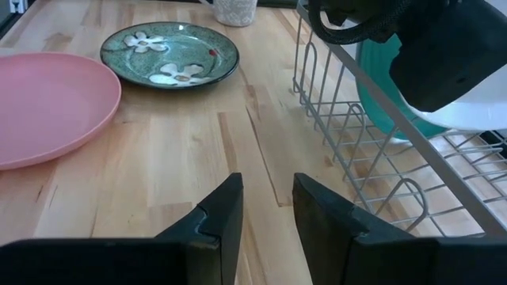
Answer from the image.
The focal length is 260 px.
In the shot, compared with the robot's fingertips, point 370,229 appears lower.
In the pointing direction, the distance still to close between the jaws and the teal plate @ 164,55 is 13.9 in.
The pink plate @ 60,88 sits 14.3 in from the gripper's fingertips.
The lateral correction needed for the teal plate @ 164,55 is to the left.
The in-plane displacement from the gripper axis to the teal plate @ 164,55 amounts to 6.2 in to the left and 1.6 in up.
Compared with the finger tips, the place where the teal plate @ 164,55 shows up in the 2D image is higher.
